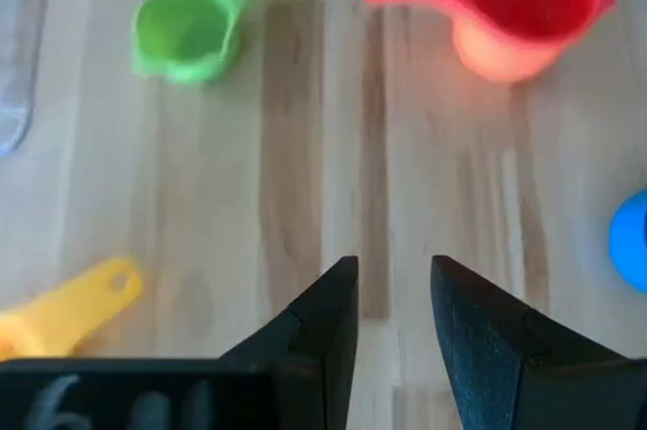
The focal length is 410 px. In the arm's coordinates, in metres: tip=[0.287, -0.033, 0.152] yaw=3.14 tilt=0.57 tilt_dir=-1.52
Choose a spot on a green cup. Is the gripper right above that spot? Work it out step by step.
Green cup: at (187, 17)
Going straight down, the gripper lands at: (388, 287)
Error right in the image ≈ -0.136 m
Error up in the image ≈ 0.185 m
Image right, in the arm's axes = (cos(yaw), sin(yaw)) = (cos(3.14), sin(3.14)) = (-1.000, 0.002)
Image up, in the arm's axes = (-sin(yaw), cos(yaw)) = (-0.002, -1.000)
Move = error right × image right + error up × image up = -0.136 × (-1.000, 0.002) + 0.185 × (-0.002, -1.000) = (0.136, -0.185) m
New position = tip + move = (0.287, -0.033) + (0.136, -0.185) = (0.423, -0.218) m
Length of the move = √(0.136² + (-0.185)²) = 0.230 m
Lined up (within 0.02 m)? 0.230 ≥ 0.02, so no
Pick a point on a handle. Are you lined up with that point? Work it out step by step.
Handle: at (63, 316)
Going straight down, the gripper lands at: (388, 287)
Error right in the image ≈ -0.186 m
Error up in the image ≈ -0.016 m
Image right, in the arm's axes = (cos(yaw), sin(yaw)) = (cos(3.14), sin(3.14)) = (-1.000, 0.002)
Image up, in the arm's axes = (-sin(yaw), cos(yaw)) = (-0.002, -1.000)
Move = error right × image right + error up × image up = -0.186 × (-1.000, 0.002) + (-0.016) × (-0.002, -1.000) = (0.186, 0.016) m
New position = tip + move = (0.287, -0.033) + (0.186, 0.016) = (0.473, -0.017) m
Length of the move = √(0.186² + 0.016²) = 0.187 m
Lined up (within 0.02 m)? 0.187 ≥ 0.02, so no
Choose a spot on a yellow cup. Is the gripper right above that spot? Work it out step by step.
Yellow cup: at (37, 330)
Going straight down, the gripper lands at: (388, 287)
Error right in the image ≈ -0.197 m
Error up in the image ≈ -0.023 m
Image right, in the arm's axes = (cos(yaw), sin(yaw)) = (cos(3.14), sin(3.14)) = (-1.000, 0.002)
Image up, in the arm's axes = (-sin(yaw), cos(yaw)) = (-0.002, -1.000)
Move = error right × image right + error up × image up = -0.197 × (-1.000, 0.002) + (-0.023) × (-0.002, -1.000) = (0.197, 0.023) m
New position = tip + move = (0.287, -0.033) + (0.197, 0.023) = (0.484, -0.010) m
Length of the move = √(0.197² + 0.023²) = 0.198 m
Lined up (within 0.02 m)? 0.198 ≥ 0.02, so no
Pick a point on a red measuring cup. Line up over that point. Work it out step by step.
Red measuring cup: at (521, 14)
Going straight down, the gripper lands at: (388, 287)
Error right in the image ≈ 0.097 m
Error up in the image ≈ 0.186 m
Image right, in the arm's axes = (cos(yaw), sin(yaw)) = (cos(3.14), sin(3.14)) = (-1.000, 0.002)
Image up, in the arm's axes = (-sin(yaw), cos(yaw)) = (-0.002, -1.000)
Move = error right × image right + error up × image up = 0.097 × (-1.000, 0.002) + 0.186 × (-0.002, -1.000) = (-0.097, -0.186) m
New position = tip + move = (0.287, -0.033) + (-0.097, -0.186) = (0.190, -0.219) m
Length of the move = √((-0.097)² + (-0.186)²) = 0.210 m
Lined up already (within 0.02 m)? 0.210 ≥ 0.02, so no
